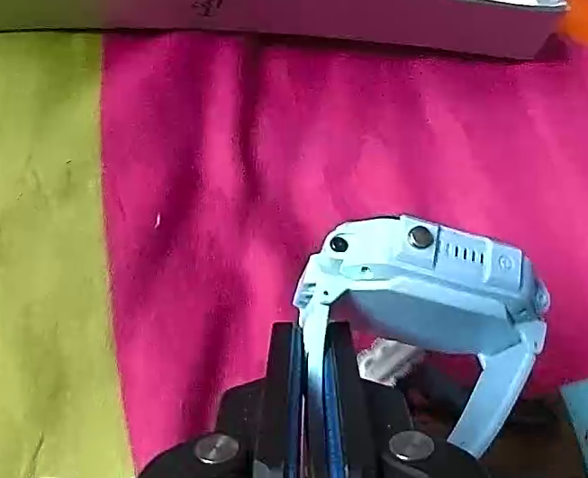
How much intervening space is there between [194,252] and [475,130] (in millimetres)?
132

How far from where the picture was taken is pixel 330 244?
0.120 meters

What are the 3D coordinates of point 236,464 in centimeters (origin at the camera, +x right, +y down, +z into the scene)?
(-0.9, 3.4, 7.7)

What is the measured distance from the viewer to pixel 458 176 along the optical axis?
0.685 ft

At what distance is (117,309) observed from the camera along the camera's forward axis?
0.468 feet

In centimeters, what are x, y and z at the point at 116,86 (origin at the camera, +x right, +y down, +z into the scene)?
(-6.0, -5.0, 17.4)

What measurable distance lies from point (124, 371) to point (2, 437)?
0.037 meters

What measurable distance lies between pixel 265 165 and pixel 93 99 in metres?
0.062

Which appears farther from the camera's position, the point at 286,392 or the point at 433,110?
the point at 433,110

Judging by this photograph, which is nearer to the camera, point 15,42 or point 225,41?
point 15,42

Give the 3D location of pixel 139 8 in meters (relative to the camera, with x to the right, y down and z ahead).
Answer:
(-0.053, -0.077, 0.170)

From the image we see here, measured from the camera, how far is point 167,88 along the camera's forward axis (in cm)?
17.9

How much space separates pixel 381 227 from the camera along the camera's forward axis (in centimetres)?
11.6

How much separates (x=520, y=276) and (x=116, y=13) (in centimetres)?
15.0

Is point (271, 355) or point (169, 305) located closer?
point (271, 355)

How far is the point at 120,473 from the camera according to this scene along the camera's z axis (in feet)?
0.405

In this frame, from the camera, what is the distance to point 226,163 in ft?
0.579

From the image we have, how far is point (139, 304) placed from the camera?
0.478 ft

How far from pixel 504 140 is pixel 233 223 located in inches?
5.05

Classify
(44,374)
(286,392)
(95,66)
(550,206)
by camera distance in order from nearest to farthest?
1. (286,392)
2. (44,374)
3. (95,66)
4. (550,206)

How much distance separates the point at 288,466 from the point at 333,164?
132 millimetres

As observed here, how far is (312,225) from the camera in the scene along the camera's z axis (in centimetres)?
17.8

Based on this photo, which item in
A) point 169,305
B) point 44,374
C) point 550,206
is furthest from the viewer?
point 550,206
